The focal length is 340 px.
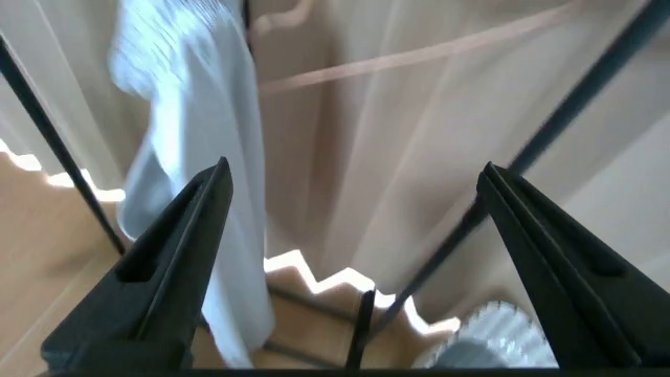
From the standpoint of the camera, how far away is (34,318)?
0.91m

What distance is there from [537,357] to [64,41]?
117.1 cm

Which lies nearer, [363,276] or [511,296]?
[511,296]

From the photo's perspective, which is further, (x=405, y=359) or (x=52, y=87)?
(x=405, y=359)

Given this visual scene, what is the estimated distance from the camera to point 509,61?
0.52 metres

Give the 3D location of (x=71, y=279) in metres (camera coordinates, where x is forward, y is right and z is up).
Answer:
(0.981, -0.755, -0.267)

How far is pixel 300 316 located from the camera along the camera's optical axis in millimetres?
1028

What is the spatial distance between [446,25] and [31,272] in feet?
4.05

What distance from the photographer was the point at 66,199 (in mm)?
1108

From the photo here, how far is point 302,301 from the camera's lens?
1.05 metres

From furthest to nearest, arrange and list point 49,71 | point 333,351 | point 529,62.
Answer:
point 333,351
point 49,71
point 529,62

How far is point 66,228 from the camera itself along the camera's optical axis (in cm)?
105.8

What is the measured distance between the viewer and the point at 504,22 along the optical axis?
0.47 metres

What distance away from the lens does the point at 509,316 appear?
0.74 meters

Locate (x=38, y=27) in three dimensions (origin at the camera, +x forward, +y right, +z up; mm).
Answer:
(641, -555, 301)

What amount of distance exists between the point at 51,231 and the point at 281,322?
76.3 cm

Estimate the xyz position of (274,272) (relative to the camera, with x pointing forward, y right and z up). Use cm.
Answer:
(109.3, -18.2, -27.4)

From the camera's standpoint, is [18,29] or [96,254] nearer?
[18,29]

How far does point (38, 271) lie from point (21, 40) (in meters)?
0.67

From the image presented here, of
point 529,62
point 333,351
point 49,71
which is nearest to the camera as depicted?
point 529,62

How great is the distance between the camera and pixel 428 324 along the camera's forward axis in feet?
3.62

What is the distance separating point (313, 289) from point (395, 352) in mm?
311

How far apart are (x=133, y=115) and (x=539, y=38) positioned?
872mm
